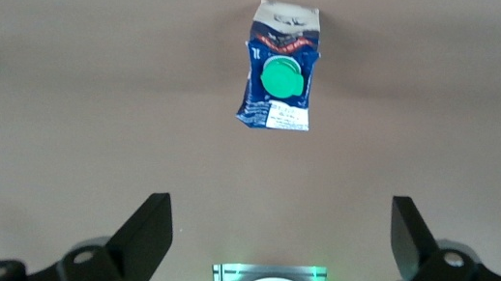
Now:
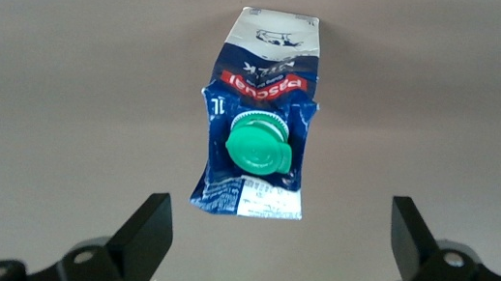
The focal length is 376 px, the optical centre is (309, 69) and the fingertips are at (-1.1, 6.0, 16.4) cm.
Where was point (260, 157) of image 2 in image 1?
[282, 84]
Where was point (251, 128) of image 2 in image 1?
[278, 65]
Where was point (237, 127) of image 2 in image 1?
[268, 66]
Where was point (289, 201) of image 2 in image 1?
[301, 116]
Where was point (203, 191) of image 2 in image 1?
[245, 109]
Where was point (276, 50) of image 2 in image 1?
[288, 27]
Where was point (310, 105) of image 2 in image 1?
[315, 53]
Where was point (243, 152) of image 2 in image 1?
[271, 81]
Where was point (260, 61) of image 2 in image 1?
[278, 33]
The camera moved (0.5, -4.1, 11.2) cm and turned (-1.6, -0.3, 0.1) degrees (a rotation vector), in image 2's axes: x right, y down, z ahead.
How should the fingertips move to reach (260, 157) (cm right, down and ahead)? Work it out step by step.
In image 1: (282, 84)
Lens distortion: small
Corrected for the turn = (282, 84) rotated by (1.6, 0.3, -0.1) degrees = (284, 74)
Parallax in y = 74 - 157 = -83 px
Pixels from centre = 74 - 69 = 5 px
Depth = (focal length * move down - pixels from centre * move ahead) / parallax = (376 * (-4.1) - 5 * 11.2) / (-83) = (-1541.6 - 56) / (-83) = -1597.6 / (-83) = 19.2 cm
Right of the camera = (x - centre x) * depth / focal length = (260 - 309) * 19.2 / 376 = -2.5 cm
Down from the camera = (y - centre y) * depth / focal length = (157 - 69) * 19.2 / 376 = 4.5 cm
From the fingertips = (right, down, depth) - fingertips = (-2.5, 4.5, 19.2) - (-1.1, 6.0, 16.4) = (-1.4, -1.5, 2.8) cm
Would closing now pinch that exact spot? no
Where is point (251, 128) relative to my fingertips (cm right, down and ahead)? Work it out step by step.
In image 1: (278, 65)
Lens distortion: small
Corrected for the turn = (278, 65) rotated by (1.6, 0.3, -0.1) degrees = (280, 55)
Parallax in y = 55 - 128 = -73 px
Pixels from centre = 55 - 69 = -14 px
Depth = (focal length * move down - pixels from centre * move ahead) / parallax = (376 * (-4.1) - (-14) * 11.2) / (-73) = (-1541.6 - (-156.8)) / (-73) = -1384.8 / (-73) = 19.0 cm
Right of the camera = (x - centre x) * depth / focal length = (251 - 309) * 19.0 / 376 = -2.9 cm
Down from the camera = (y - centre y) * depth / focal length = (128 - 69) * 19.0 / 376 = 3.0 cm
From the fingertips = (right, down, depth) - fingertips = (-2.9, 3.0, 19.0) - (-1.1, 6.0, 16.4) = (-1.8, -3.0, 2.6) cm
Would closing now pinch that exact spot? no
